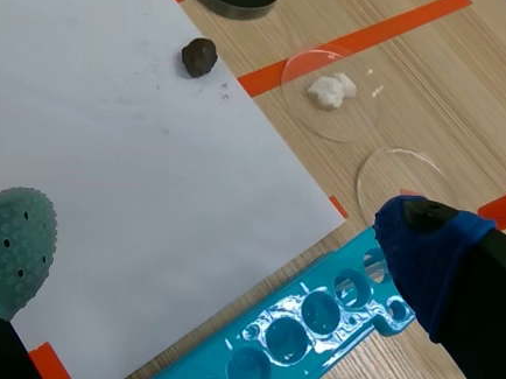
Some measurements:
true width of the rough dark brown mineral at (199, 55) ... 25 millimetres
